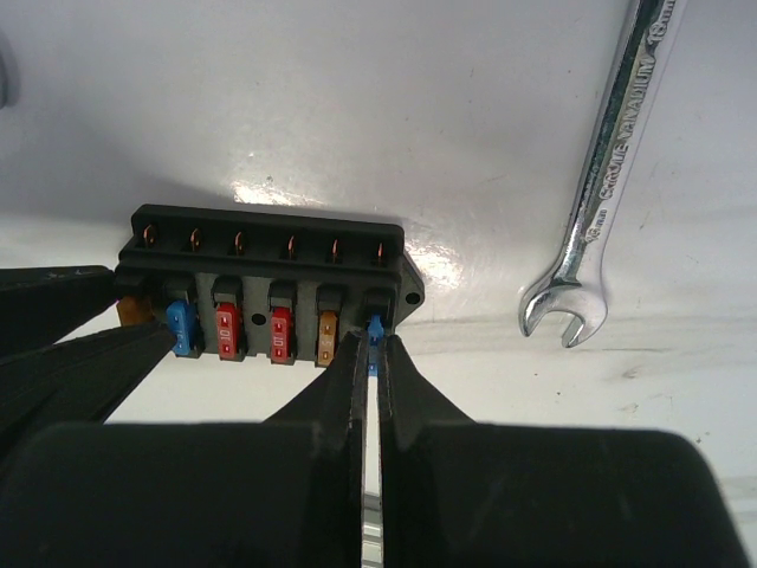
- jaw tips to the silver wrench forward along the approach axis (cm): 3.2
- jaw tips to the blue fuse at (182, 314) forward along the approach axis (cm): 0.7
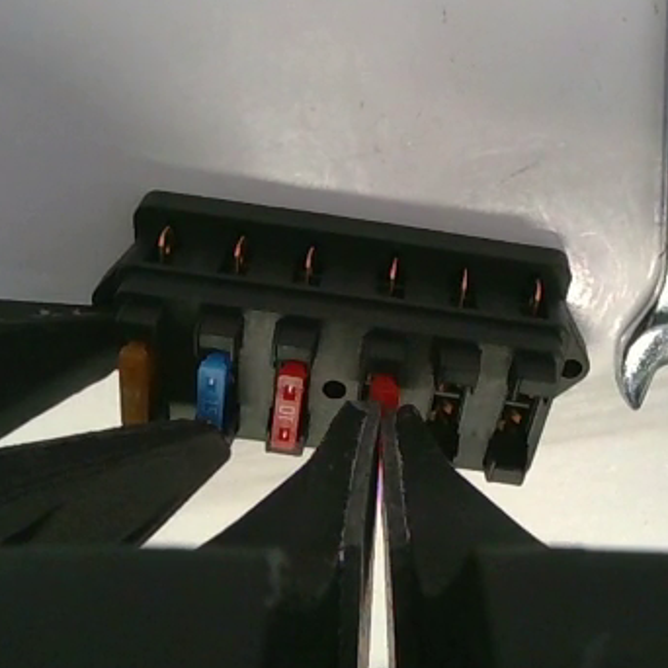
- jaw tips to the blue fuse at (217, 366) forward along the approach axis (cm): 1.0
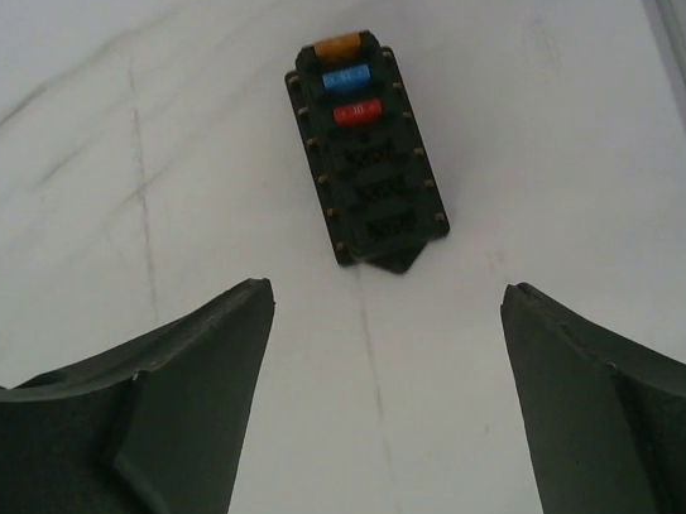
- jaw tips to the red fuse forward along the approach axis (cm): 8.2
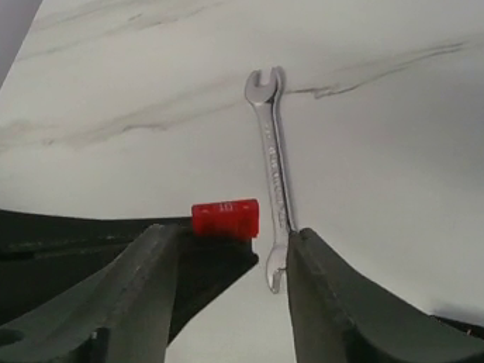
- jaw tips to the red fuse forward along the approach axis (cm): 1.0
